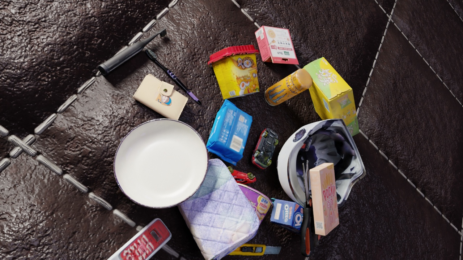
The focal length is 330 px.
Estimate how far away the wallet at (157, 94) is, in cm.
78.8
